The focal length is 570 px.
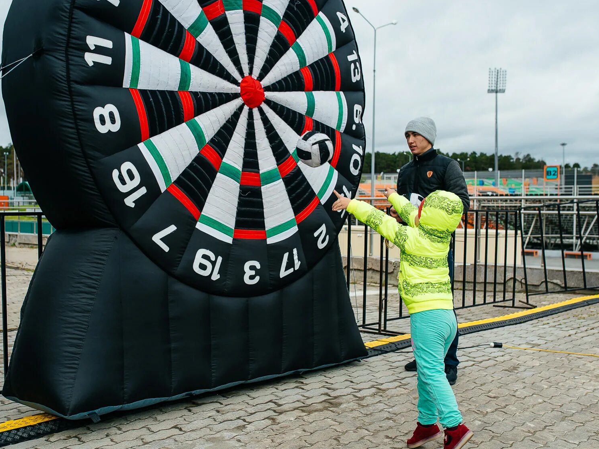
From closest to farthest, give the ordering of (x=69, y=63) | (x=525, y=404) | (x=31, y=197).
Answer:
(x=69, y=63) → (x=525, y=404) → (x=31, y=197)

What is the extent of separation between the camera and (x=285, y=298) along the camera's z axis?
4629 mm

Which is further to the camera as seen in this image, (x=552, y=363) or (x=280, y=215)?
(x=552, y=363)

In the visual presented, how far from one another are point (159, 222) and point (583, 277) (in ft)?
28.6

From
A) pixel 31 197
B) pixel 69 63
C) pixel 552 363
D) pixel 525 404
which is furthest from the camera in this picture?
pixel 31 197

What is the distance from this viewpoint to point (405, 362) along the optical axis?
211 inches

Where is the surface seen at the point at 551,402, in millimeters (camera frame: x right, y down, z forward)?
(1879, 1333, 4355)

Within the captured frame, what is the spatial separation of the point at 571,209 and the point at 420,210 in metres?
17.5

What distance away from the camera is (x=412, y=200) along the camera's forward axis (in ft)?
15.7

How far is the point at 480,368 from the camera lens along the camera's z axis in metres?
5.27

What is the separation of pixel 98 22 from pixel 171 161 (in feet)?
3.15

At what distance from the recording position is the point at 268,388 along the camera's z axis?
179 inches

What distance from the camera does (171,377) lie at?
153 inches

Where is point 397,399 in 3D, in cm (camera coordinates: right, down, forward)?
(74, 132, 434)

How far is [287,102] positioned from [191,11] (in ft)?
3.57

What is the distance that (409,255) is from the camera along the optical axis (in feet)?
11.5

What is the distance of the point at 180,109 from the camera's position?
394 cm

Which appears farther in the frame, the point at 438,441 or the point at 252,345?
the point at 252,345

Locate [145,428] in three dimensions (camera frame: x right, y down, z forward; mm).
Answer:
(-988, 1316, 3631)

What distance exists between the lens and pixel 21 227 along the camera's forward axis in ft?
74.5

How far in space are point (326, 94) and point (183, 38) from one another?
5.01 feet

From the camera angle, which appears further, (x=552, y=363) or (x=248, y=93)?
(x=552, y=363)

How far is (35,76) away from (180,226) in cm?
130
